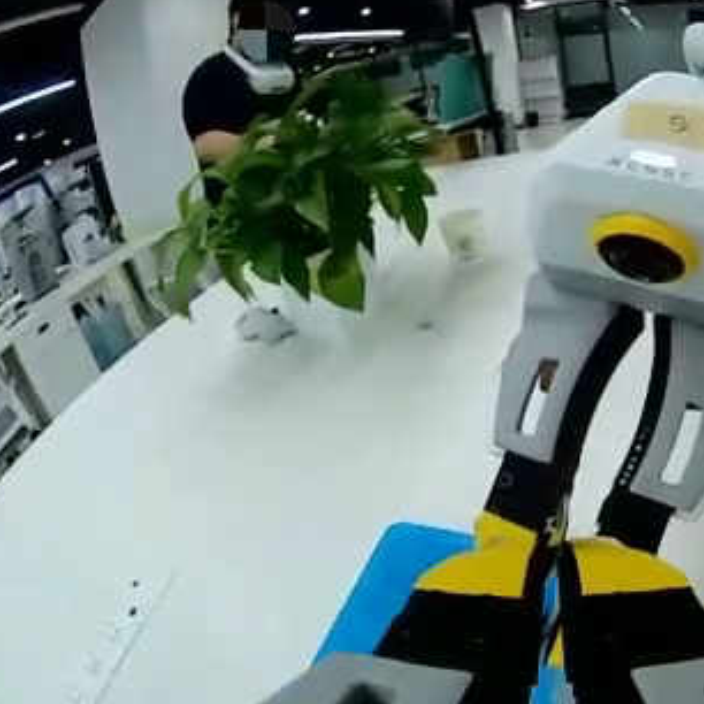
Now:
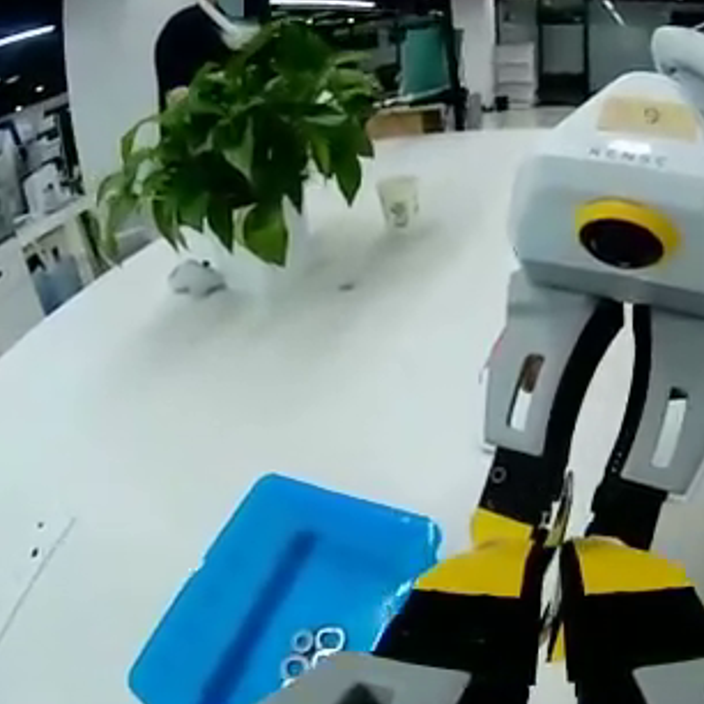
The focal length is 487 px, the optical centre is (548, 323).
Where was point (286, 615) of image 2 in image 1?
hidden
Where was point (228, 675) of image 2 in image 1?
out of view
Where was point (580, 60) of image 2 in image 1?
[605, 70]
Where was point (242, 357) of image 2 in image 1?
[330, 403]
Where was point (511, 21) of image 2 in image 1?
[531, 37]
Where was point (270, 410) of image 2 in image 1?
[370, 455]
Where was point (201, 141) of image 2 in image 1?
[266, 194]
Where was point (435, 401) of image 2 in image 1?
hidden
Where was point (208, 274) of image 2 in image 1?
[277, 321]
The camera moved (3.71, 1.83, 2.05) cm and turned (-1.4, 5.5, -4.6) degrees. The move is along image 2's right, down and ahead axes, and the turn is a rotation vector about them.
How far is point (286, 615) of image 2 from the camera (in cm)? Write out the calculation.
Same point in image 1: hidden, so can't triangulate
Estimated depth ≈ 21.7 cm
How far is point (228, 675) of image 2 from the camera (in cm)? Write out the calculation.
Same point in image 1: out of view, so can't triangulate
Estimated depth ≈ 17.4 cm
